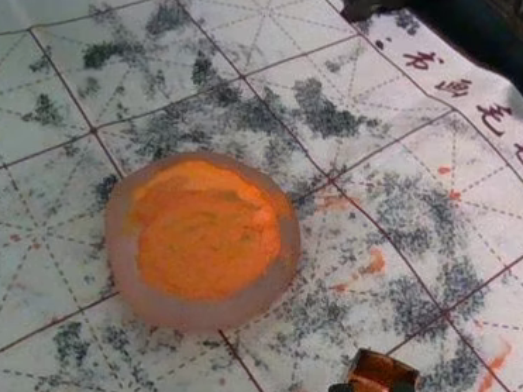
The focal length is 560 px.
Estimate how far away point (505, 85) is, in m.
0.37
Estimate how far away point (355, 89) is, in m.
0.37
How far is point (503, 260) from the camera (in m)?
0.31
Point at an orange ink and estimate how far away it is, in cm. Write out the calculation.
Position in the image: (199, 215)
Endpoints: (131, 217), (279, 245)
Apparent span = √((279 − 131)² + (245 − 217)²) = 151 px
Actual span ≈ 7.5 cm
Depth = focal length × actual span ÷ apparent span = 560 × 7.5 ÷ 151 = 27.8 cm
